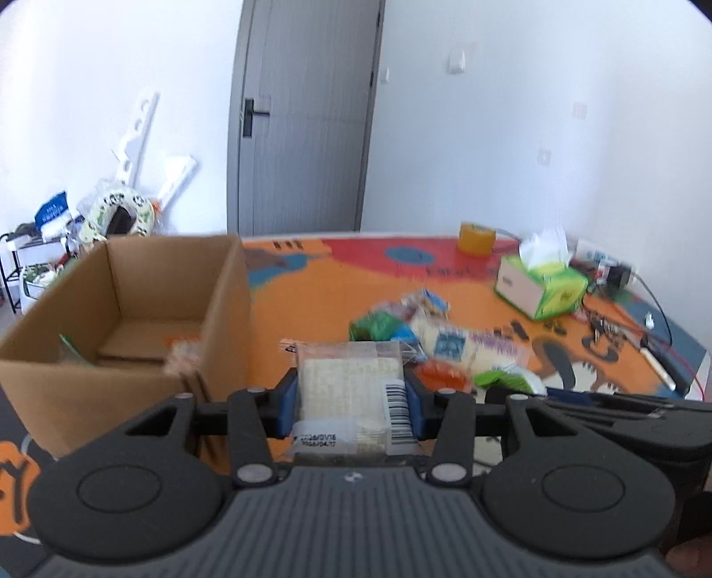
depth reading for pixel 138,219: 1.4m
depth reading for pixel 272,25: 1.4m
depth reading for pixel 107,116: 1.3m
depth reading for pixel 507,180: 1.0m
depth reading for pixel 549,279: 0.4m
depth reading for pixel 189,61: 1.3m
